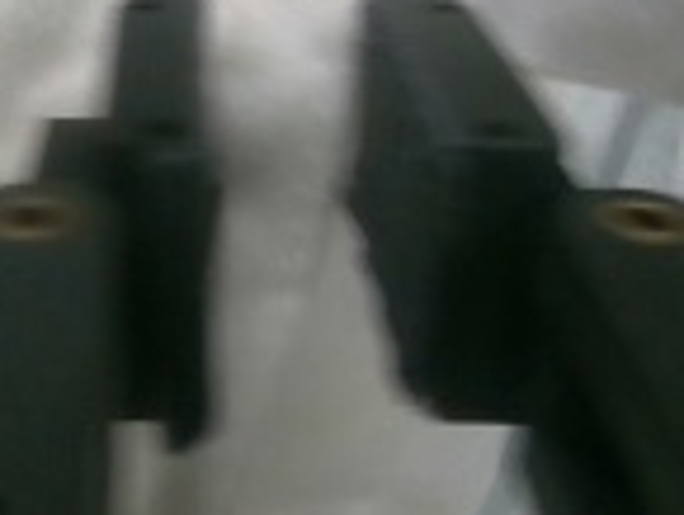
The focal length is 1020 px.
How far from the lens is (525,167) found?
0.274 ft

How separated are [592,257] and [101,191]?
4.0 centimetres

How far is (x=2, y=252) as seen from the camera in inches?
2.89

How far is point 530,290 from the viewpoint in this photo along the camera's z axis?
0.086 m

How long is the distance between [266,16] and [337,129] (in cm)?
1.6

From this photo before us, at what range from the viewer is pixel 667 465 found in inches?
2.49

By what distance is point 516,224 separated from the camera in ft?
0.277

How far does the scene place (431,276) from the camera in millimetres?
86

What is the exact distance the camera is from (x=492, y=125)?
0.280 feet

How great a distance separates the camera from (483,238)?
8.4 centimetres

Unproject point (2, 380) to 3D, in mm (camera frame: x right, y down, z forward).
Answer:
(-21, 8, 62)

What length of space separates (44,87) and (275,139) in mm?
38

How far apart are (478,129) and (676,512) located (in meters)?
0.034

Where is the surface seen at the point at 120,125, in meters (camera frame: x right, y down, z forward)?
(-0.019, -0.012, 0.087)

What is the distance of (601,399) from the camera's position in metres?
0.071

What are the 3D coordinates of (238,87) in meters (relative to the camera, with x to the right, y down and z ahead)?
(-0.012, -0.019, 0.111)
